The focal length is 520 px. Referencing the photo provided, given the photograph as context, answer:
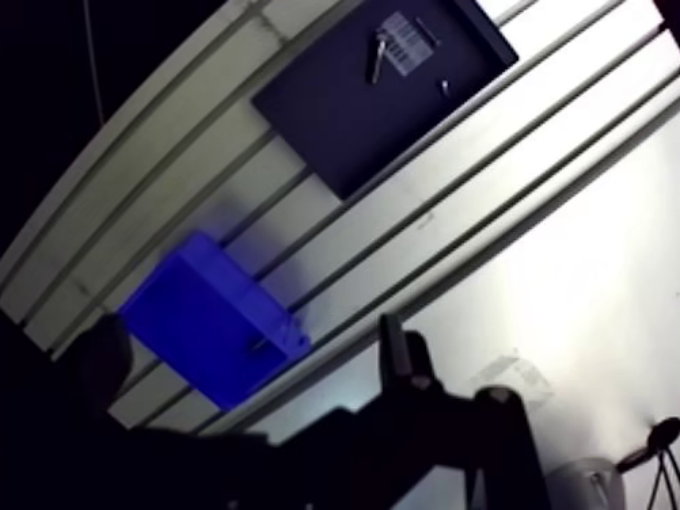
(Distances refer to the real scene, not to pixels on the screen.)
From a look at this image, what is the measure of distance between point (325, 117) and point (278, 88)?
0.050 meters

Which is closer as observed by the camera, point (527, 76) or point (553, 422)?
point (527, 76)

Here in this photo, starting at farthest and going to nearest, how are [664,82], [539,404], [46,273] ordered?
[539,404], [46,273], [664,82]

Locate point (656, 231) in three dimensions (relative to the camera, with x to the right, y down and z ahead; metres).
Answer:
(0.342, -0.028, 0.488)

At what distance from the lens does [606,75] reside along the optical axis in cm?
44.5

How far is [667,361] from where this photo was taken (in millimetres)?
549

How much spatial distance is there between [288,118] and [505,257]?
0.251 metres

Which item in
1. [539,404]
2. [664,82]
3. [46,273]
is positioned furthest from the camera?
[539,404]

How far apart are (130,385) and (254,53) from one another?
0.416 metres

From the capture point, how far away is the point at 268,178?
49.5 cm

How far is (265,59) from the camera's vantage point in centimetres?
45.2

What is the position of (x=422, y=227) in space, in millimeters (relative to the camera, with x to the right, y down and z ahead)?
(81, -27, 509)

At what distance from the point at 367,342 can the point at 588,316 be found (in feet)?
0.816

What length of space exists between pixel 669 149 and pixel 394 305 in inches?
13.46

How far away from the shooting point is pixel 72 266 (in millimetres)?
537

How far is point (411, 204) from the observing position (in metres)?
0.500

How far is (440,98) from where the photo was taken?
0.454m

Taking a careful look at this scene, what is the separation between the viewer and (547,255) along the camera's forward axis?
19.83 inches

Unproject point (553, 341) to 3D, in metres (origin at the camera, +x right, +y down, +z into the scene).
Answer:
(0.237, 0.095, 0.539)

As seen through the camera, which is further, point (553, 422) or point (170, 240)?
point (553, 422)

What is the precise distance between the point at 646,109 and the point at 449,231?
250 mm

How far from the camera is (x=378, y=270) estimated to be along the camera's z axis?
20.74 inches

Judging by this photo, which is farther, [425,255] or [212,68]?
[425,255]
